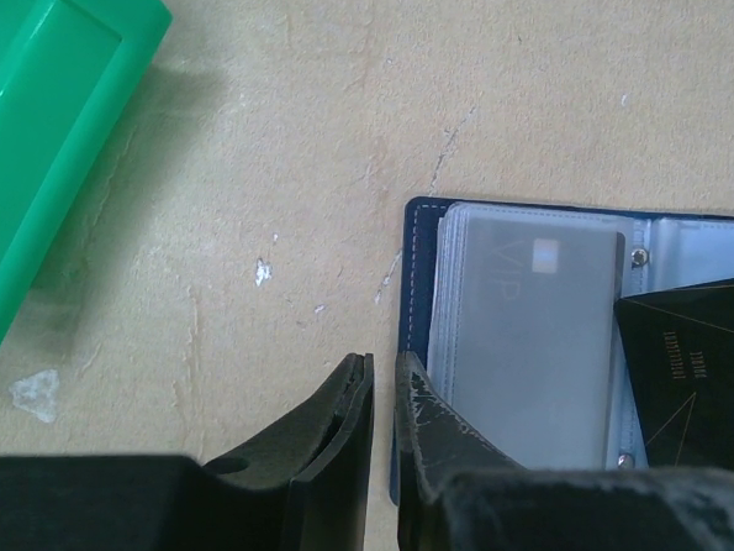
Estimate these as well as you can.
quick q: the surface at 244,526 farther from cam than the navy-blue card holder at 418,271? (Y/N)
Answer: N
What depth would a depth sensor at the camera report for the surface at 385,425 in inches? Leave out the unit.
Answer: 7.1
What depth would a depth sensor at the camera report for the grey card at 528,328 in inches? Leave out the unit.
Answer: 6.6
How far from the camera would you say the surface at 268,201 is in inches? Leave out the unit.
Answer: 7.2
Between the surface at 244,526 and the grey card at 528,328, how far is it in inches? Leave out the unit.
Answer: 5.4
What depth does the camera see the surface at 597,266 at in inches? Leave out the unit.
Answer: 6.6
Please tell me the depth of the surface at 313,6 as seen from the camera. Use inches. Leave out the unit.
Answer: 7.2
